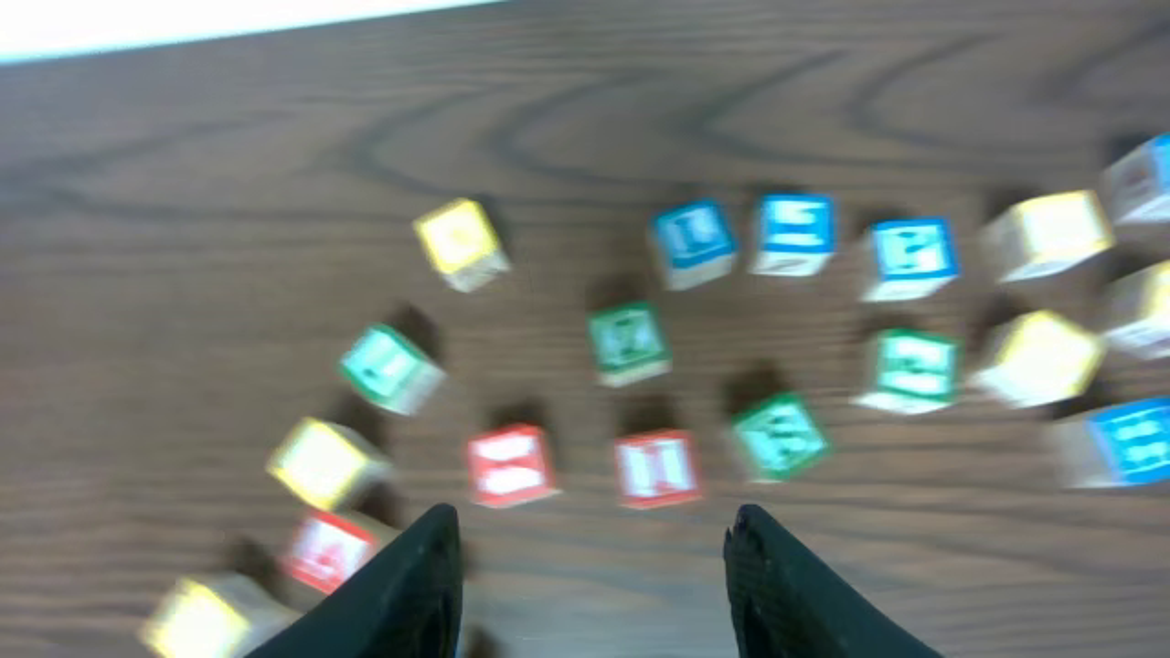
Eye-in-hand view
In this photo, which edge of the small pale wooden cube at (326,463) faces toward the red-bordered cube at (509,463): right or left?
1: right
2: left
Answer: 1: right
Sweeping a sheet leftward across the whole view, which ends up covered last: the small pale wooden cube at (326,463) or the red-bordered cube at (509,463)?
1: the red-bordered cube
2: the small pale wooden cube
Answer: 2: the small pale wooden cube
